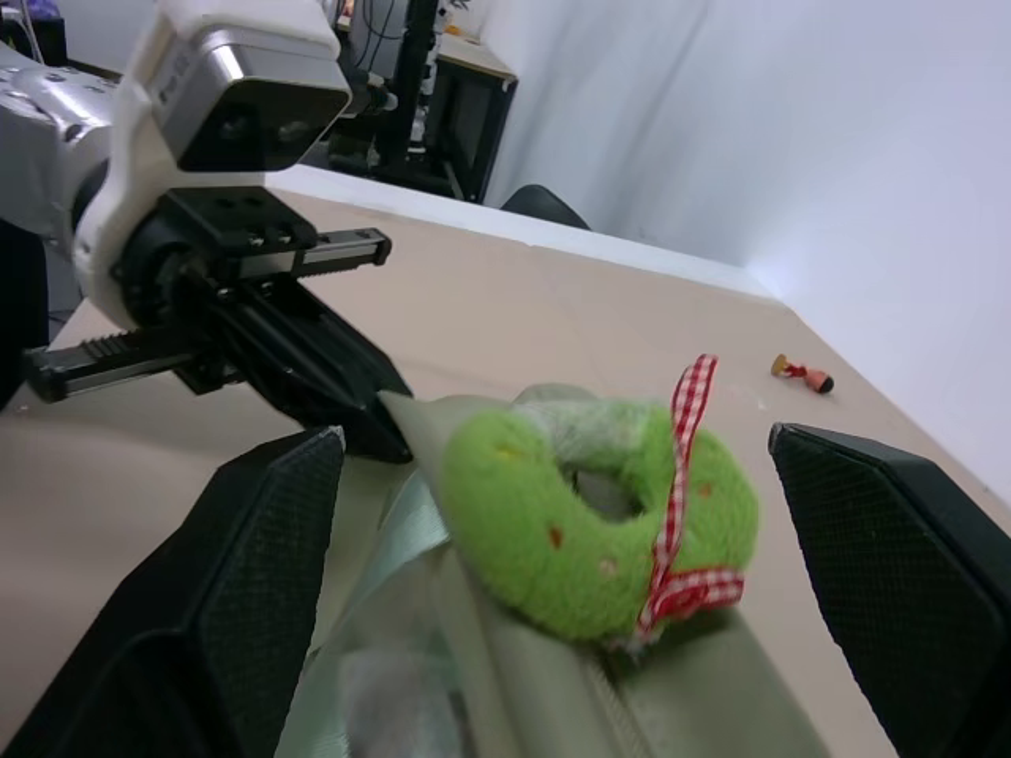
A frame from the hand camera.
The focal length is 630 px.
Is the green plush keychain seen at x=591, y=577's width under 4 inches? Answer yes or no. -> Yes
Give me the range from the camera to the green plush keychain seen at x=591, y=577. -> I'd say 10.5 centimeters.
